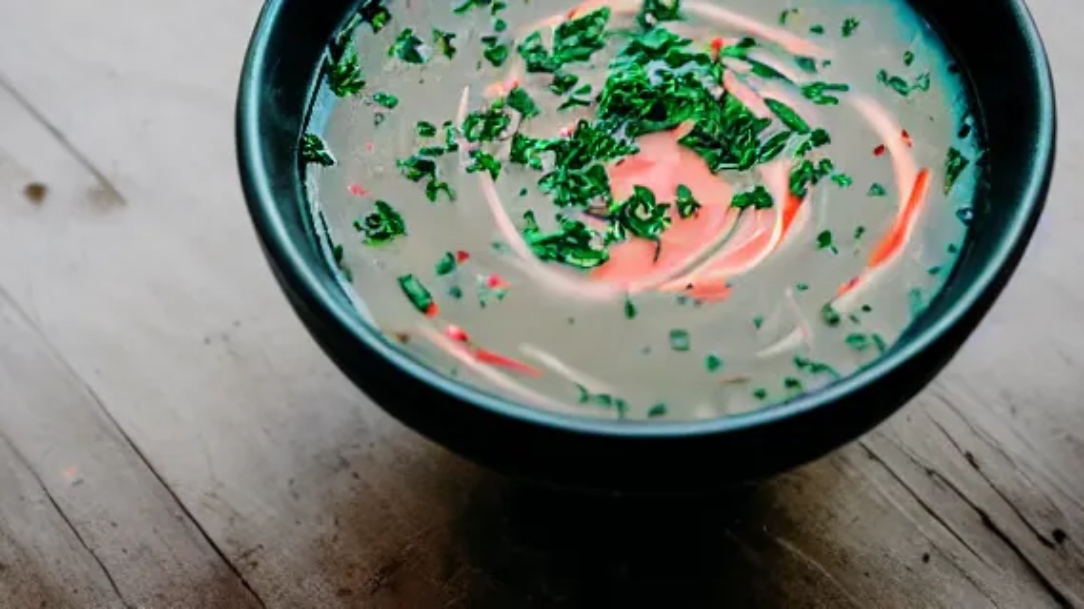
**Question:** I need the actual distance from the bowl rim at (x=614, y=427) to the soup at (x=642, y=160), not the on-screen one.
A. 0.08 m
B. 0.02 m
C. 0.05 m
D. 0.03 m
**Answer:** A

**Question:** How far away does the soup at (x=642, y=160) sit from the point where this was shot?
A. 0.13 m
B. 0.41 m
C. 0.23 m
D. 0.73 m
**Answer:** B

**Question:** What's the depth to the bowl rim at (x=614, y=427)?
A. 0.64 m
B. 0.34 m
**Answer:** B

